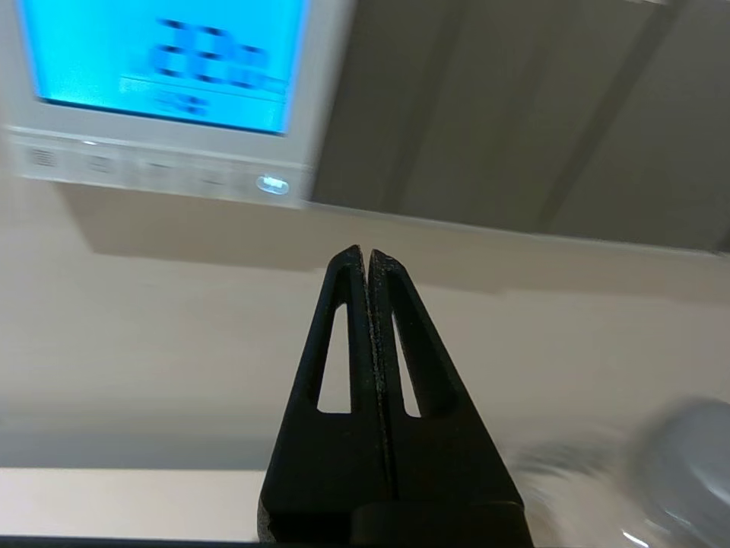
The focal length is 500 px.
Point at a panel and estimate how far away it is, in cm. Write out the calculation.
Location: (325, 91)
Endpoints: (1, 104), (331, 104)
Size in the image = 331 - 1 = 330 px
True size ≈ 8.7 cm
Distance from the camera = focal length · true size / size in the image = 500 · 8.7 / 330 = 13.2 cm
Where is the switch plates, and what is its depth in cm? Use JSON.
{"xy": [272, 184], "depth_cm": 15.4}
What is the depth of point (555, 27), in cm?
13.2
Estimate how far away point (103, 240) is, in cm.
18.6
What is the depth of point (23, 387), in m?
0.24
